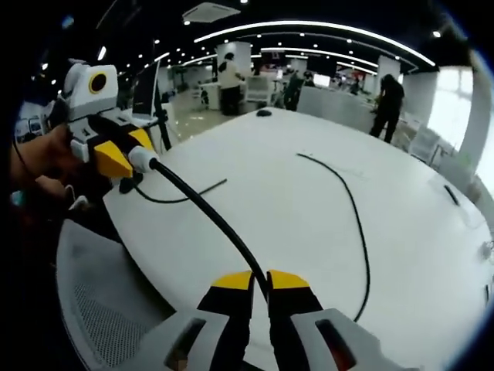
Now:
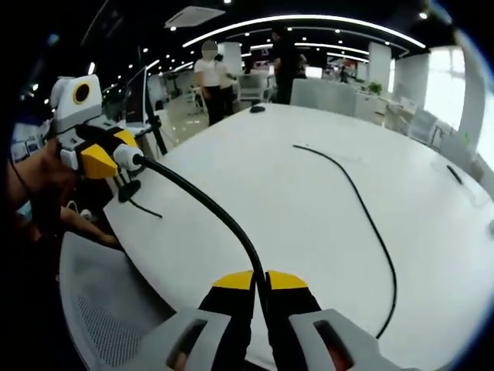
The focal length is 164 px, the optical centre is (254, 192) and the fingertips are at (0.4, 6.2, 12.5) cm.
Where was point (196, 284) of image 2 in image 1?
[196, 284]
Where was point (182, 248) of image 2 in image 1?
[183, 247]
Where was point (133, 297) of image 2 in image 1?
[131, 293]
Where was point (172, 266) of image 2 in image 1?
[173, 264]
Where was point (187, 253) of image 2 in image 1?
[188, 252]
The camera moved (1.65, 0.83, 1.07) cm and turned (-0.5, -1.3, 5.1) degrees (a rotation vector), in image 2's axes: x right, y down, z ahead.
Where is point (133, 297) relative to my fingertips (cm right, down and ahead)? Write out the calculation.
In image 1: (131, 293)
Lens distortion: too large to triangulate
Depth by eye ≈ 18.5 cm
Right of the camera ≈ -21.9 cm
Down from the camera ≈ 19.0 cm
From the fingertips = (right, down, depth) - fingertips = (-21.9, 19.0, 18.5) - (0.4, 6.2, 12.5) = (-22.3, 12.8, 6.0) cm
Is that point where the fingertips would close? no
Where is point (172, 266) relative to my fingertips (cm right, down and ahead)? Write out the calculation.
In image 1: (173, 264)
Lens distortion: too large to triangulate
Depth by eye ≈ 25.6 cm
Right of the camera ≈ -15.4 cm
Down from the camera ≈ 13.8 cm
From the fingertips = (right, down, depth) - fingertips = (-15.4, 13.8, 25.6) - (0.4, 6.2, 12.5) = (-15.8, 7.6, 13.1) cm
Is that point where the fingertips would close? no
